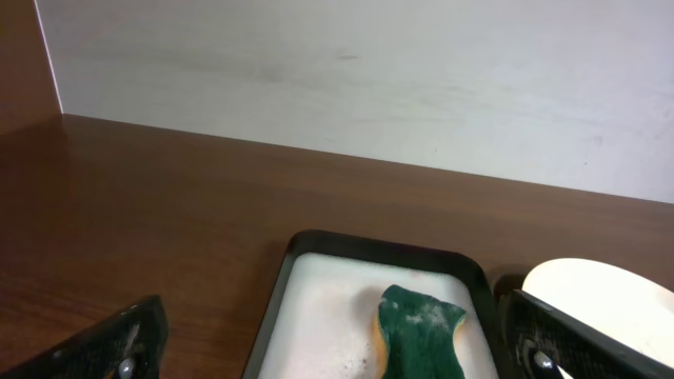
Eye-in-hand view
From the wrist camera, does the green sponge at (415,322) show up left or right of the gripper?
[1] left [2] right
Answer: 2
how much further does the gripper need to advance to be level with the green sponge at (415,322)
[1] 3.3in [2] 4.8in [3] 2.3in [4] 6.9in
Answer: 2
